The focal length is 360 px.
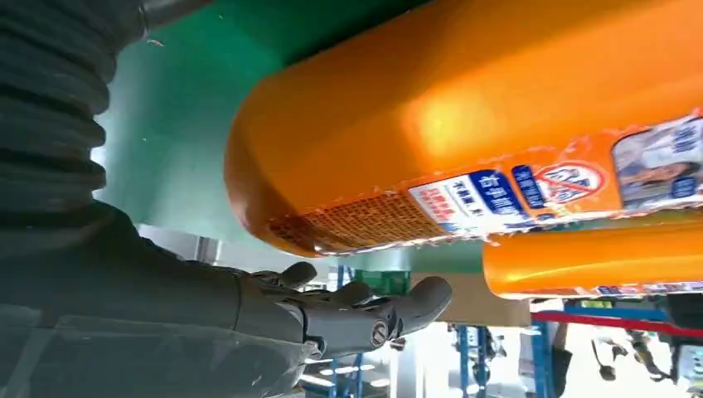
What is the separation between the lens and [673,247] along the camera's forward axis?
0.189 m

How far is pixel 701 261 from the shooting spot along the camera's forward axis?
7.30 inches

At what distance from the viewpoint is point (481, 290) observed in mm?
752

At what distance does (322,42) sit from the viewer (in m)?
0.133

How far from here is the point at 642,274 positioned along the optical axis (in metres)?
0.200

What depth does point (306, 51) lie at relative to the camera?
0.139 metres

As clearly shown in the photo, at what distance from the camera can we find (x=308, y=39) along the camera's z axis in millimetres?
132
